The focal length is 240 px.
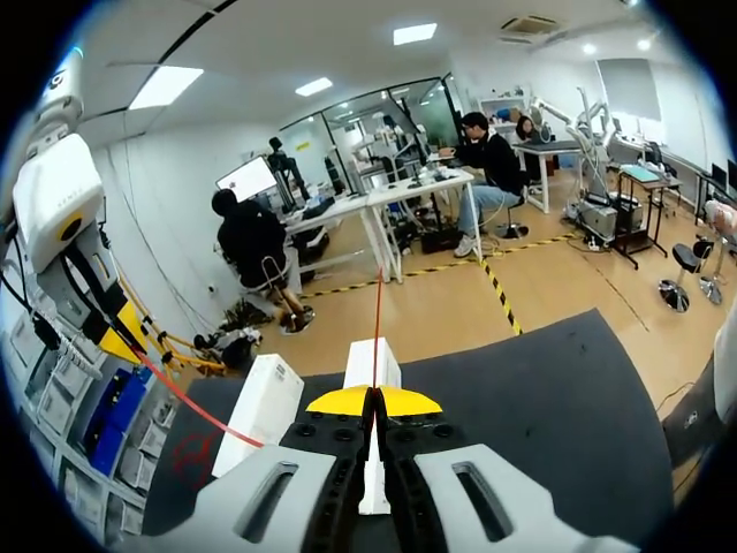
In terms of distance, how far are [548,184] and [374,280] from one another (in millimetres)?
3178

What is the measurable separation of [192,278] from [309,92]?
3951mm

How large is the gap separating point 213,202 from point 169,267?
1243 millimetres

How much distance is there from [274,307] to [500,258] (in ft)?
6.64

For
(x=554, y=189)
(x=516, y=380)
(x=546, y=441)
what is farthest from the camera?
(x=554, y=189)

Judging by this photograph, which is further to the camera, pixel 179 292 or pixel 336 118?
pixel 336 118

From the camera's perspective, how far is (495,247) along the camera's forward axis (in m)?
2.04

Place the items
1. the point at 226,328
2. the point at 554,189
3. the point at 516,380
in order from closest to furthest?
the point at 516,380 → the point at 226,328 → the point at 554,189

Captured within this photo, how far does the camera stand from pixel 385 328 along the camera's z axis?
1685 millimetres

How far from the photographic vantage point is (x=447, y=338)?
1.43 m

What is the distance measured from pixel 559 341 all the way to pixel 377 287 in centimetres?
180.4

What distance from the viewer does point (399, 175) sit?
9.089ft

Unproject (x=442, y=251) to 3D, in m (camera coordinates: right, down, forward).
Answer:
(0.657, -0.292, 2.273)

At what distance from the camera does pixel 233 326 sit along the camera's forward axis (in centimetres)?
232.7

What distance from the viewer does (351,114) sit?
15.645 feet

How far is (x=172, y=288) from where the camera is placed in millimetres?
1908

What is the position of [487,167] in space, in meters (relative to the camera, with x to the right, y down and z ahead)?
(0.954, -0.965, 1.730)

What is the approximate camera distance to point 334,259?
2496 mm

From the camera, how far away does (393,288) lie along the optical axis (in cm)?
204.6

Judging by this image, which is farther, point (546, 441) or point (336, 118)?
point (336, 118)

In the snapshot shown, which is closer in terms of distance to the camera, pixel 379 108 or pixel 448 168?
pixel 448 168

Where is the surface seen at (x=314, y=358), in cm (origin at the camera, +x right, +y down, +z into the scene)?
(-43.0, 55.3, 165.3)

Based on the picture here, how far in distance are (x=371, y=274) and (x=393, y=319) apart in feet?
2.34
